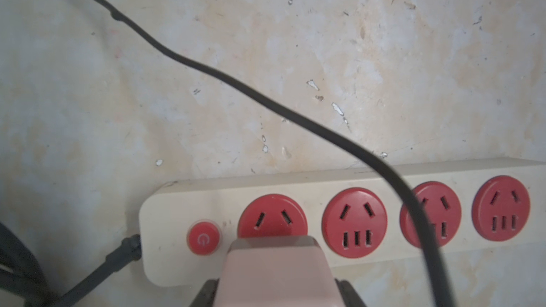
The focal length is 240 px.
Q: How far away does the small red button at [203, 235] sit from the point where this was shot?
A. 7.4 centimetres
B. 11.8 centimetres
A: B. 11.8 centimetres
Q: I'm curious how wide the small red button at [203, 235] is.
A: 1.6 centimetres
